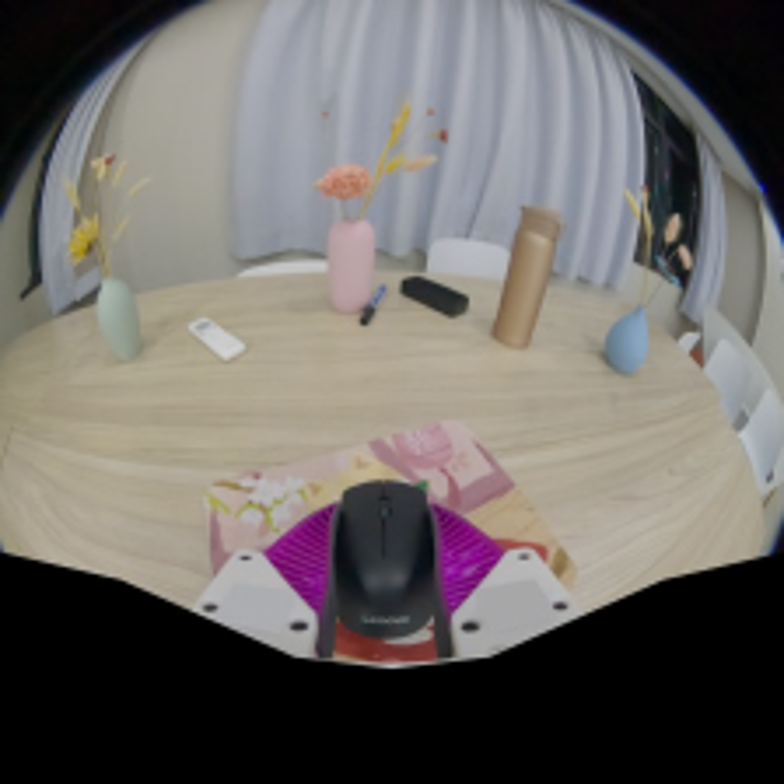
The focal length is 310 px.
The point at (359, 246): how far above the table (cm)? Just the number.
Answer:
11
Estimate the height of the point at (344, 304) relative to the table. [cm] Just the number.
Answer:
2
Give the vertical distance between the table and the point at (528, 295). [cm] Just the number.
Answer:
9
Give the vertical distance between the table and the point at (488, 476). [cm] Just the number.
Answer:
0
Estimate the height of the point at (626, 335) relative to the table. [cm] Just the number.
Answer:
7
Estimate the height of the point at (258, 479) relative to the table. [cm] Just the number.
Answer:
0
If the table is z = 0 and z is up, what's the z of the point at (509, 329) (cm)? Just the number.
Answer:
3
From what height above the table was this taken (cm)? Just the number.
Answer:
22
